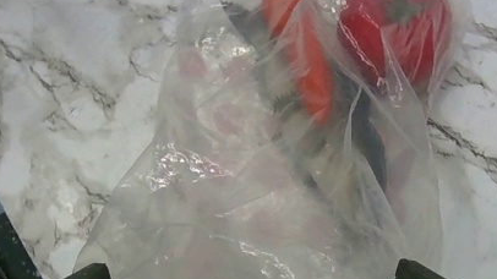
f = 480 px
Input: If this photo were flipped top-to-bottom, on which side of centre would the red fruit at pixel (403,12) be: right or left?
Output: right
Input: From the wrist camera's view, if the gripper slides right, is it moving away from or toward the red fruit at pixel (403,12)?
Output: toward
